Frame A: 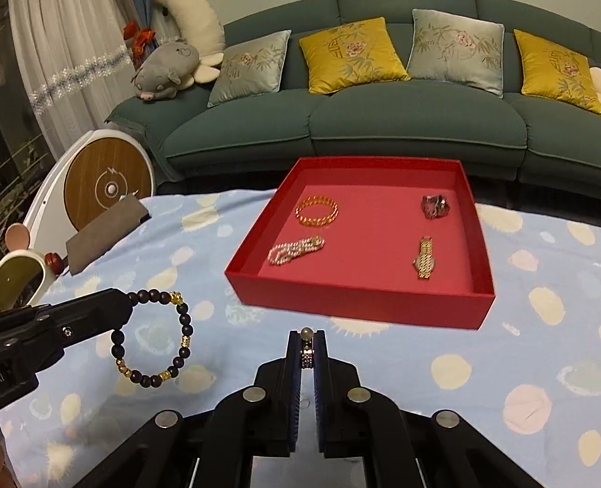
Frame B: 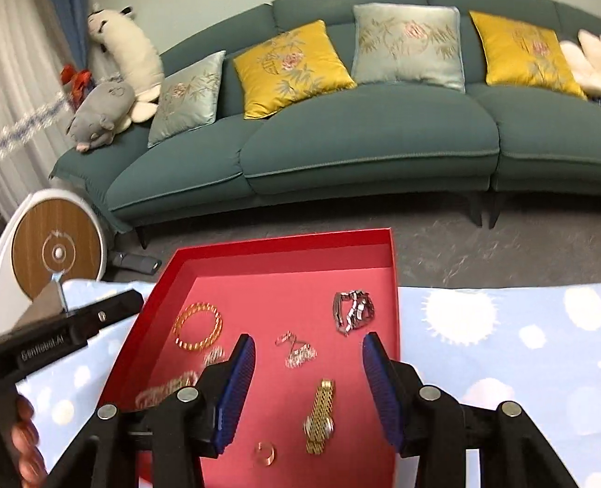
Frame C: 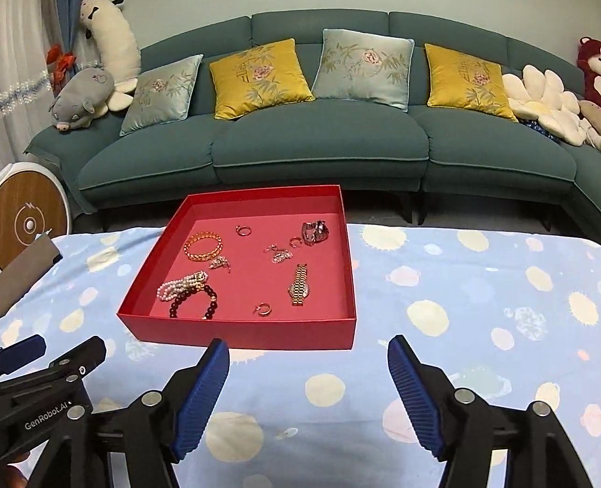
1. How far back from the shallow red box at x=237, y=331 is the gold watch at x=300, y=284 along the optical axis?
Approximately 7.4 centimeters.
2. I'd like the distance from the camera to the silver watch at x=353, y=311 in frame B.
Approximately 22.9 centimeters.
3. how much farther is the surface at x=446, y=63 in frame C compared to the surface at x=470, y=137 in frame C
Approximately 19.7 centimeters.
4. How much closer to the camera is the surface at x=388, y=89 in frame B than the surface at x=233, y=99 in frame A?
44.6 centimeters.
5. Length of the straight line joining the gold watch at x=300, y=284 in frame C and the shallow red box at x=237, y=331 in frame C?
Approximately 9.8 centimeters.
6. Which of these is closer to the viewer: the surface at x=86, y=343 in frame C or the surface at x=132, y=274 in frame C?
The surface at x=86, y=343 in frame C.
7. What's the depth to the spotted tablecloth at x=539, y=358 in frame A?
Approximately 16.9 centimeters.
